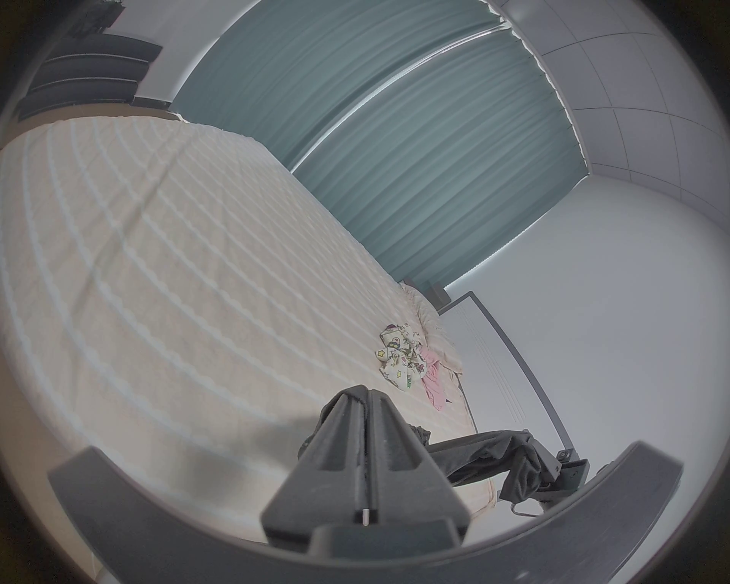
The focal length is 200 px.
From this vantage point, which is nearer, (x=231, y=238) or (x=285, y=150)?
(x=231, y=238)

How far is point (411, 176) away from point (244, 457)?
71.19 inches

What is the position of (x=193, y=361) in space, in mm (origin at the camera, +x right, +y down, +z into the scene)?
(-242, 98, 216)

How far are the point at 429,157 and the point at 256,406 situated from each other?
5.977ft

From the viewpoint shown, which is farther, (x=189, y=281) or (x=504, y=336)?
(x=504, y=336)

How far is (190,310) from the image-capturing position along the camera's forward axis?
25.2 centimetres

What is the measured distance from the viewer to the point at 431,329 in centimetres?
118.3

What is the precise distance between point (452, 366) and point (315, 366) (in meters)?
1.097

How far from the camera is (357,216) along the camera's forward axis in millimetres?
1637

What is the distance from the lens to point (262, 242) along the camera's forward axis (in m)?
0.511

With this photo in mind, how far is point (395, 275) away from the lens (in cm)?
195.3

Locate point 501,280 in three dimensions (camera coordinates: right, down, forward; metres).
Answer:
(1.190, -0.100, 1.496)

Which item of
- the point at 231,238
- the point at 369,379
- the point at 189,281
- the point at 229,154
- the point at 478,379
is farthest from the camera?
the point at 478,379

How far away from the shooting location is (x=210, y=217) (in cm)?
38.9

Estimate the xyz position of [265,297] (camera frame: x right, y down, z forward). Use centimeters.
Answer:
(-21.7, 1.3, 40.9)

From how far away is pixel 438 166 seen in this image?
139.8cm

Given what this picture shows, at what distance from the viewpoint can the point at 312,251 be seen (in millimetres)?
733

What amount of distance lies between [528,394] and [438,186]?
1.627 metres

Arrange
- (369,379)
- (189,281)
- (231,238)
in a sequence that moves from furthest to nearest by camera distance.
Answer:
(369,379) > (231,238) > (189,281)

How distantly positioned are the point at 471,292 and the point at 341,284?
1.369 m

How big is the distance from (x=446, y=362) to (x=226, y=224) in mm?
1304

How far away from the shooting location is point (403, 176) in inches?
57.30

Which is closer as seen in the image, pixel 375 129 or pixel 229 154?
pixel 229 154
